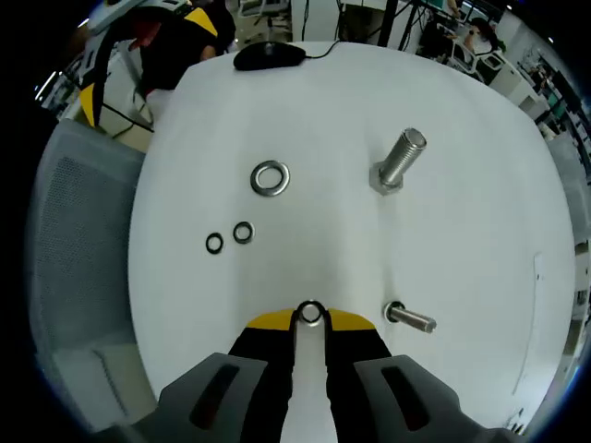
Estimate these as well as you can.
Let me know the depth of the small upright steel bolt at x=405, y=317. (in mm) Leave out the unit.
108
Do you think the point at x=391, y=81 or the point at x=207, y=282 is closer to the camera?
point at x=207, y=282
How far would I have to move to get from the point at x=207, y=282 to the small upright steel bolt at x=405, y=317 in a straight line, in mm? Leave out the unit.
155
Tell me the distance between the point at x=244, y=231 and the point at x=319, y=329. (in mm) Leave out the unit.
99
how far away is the point at x=358, y=85 from the camera in this shot
(in mm) Leave out the unit.
200
